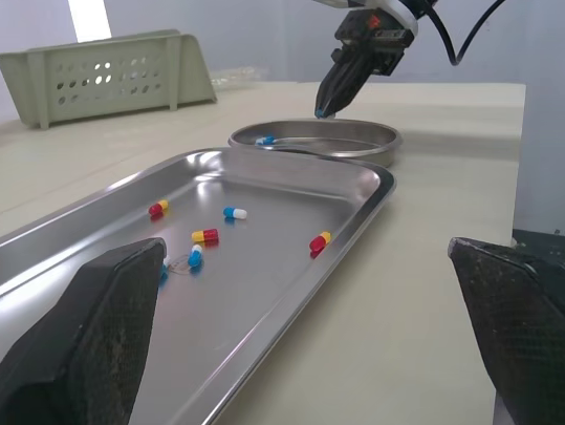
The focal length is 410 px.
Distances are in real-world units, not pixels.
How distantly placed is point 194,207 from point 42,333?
280 mm

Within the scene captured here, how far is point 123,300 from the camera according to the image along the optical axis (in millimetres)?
73

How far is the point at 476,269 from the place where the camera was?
0.302ft

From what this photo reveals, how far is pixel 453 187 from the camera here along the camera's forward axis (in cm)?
33.9

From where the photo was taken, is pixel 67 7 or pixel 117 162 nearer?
pixel 117 162

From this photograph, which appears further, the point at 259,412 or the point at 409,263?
the point at 409,263

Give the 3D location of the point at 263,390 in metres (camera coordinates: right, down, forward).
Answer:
(-0.008, 0.075, 0.172)

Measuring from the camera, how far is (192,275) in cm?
25.0

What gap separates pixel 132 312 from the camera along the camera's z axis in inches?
3.07

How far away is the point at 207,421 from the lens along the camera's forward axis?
0.437ft

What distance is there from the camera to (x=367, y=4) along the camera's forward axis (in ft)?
1.179

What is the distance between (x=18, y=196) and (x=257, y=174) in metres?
0.235

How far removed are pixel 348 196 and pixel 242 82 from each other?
56.9 cm

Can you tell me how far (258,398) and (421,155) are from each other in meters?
0.308

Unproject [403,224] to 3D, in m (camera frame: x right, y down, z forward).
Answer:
(0.084, 0.008, 0.289)

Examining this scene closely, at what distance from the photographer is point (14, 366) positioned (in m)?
0.056

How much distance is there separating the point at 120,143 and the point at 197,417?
0.461 m

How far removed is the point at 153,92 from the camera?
0.658 m

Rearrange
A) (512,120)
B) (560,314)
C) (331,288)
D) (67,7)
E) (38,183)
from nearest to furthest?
(560,314) → (331,288) → (38,183) → (512,120) → (67,7)

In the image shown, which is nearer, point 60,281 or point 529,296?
point 529,296

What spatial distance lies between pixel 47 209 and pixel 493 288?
36.9cm

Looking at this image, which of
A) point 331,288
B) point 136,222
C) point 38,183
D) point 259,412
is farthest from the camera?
point 38,183

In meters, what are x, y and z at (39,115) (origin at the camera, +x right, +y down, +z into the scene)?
(-0.370, -0.147, 0.614)
